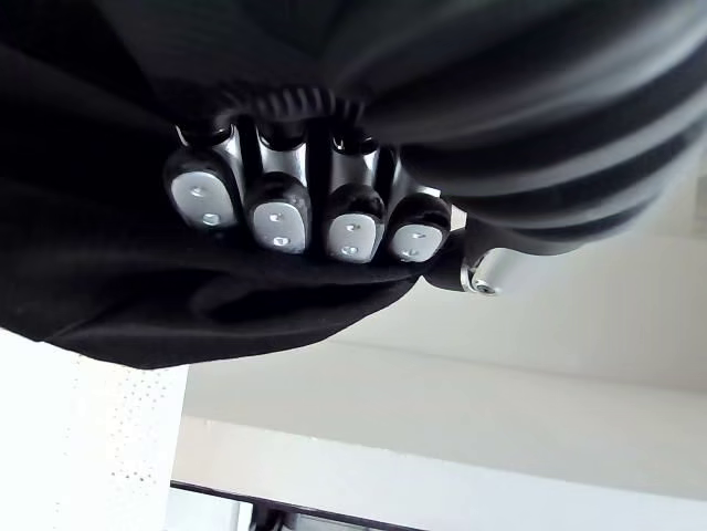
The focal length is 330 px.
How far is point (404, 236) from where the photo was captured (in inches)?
3.75

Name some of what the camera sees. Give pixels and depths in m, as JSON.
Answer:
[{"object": "black cloth", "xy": [144, 277], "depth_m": 0.093}]

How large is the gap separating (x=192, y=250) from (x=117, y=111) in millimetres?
36

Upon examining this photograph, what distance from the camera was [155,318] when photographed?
9.3cm

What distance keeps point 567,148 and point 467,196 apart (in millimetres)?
19

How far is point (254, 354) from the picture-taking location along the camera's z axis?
4.25 inches

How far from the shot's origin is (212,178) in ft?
0.250

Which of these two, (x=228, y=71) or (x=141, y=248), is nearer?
(x=228, y=71)

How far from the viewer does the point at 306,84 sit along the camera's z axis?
0.062 metres

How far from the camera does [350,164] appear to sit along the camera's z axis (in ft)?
0.268

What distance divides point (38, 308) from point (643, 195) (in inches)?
5.42

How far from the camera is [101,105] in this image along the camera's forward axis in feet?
0.259

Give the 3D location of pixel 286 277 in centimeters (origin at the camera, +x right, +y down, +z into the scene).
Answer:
(-2.2, 0.0, 9.6)

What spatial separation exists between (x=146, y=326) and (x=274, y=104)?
69 mm

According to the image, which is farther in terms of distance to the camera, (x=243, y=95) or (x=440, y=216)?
(x=440, y=216)

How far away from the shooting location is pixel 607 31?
39 millimetres

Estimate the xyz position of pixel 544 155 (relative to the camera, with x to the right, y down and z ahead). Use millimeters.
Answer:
(29, -19, 53)
